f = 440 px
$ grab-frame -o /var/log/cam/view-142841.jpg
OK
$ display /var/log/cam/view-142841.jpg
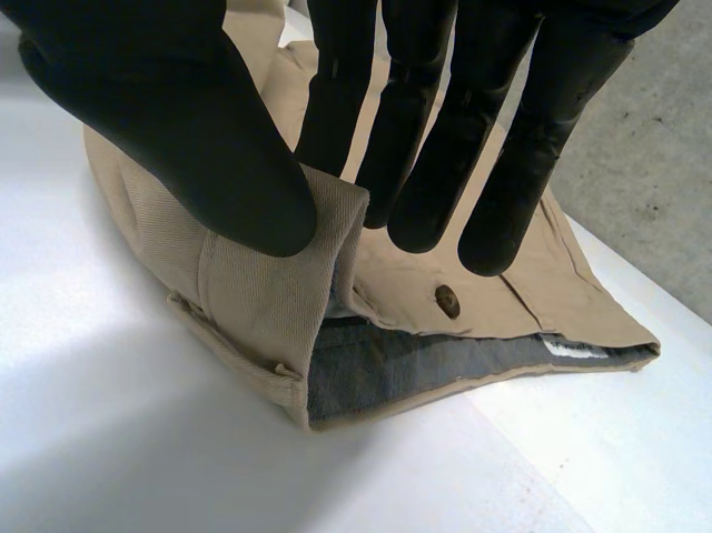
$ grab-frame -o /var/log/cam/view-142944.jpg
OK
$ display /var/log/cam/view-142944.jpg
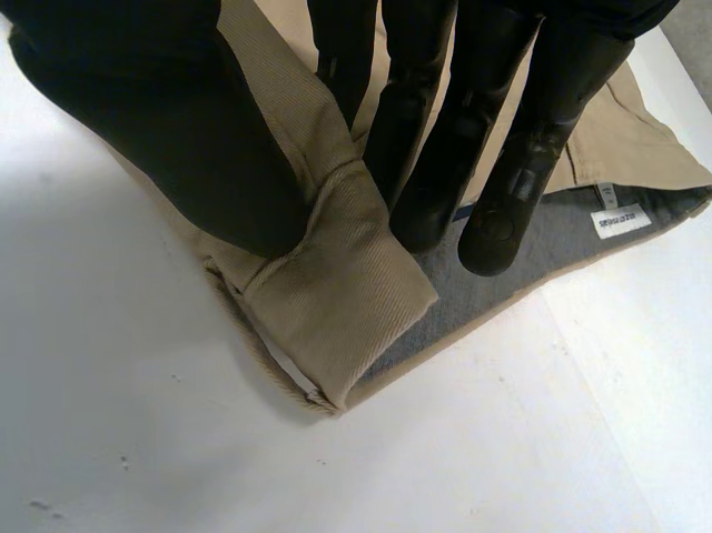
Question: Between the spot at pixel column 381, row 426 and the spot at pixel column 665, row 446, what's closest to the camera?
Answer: spot at pixel column 381, row 426

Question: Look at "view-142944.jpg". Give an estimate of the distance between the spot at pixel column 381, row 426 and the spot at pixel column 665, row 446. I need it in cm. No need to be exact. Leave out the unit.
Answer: 17

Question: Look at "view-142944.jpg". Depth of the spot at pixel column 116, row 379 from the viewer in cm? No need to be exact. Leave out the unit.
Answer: 12

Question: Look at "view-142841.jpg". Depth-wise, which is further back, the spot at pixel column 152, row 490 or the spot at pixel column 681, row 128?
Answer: spot at pixel column 681, row 128

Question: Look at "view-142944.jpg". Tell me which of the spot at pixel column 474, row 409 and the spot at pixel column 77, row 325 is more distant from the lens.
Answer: spot at pixel column 474, row 409

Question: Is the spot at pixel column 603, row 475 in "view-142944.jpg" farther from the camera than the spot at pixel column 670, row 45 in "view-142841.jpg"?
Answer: Nope.

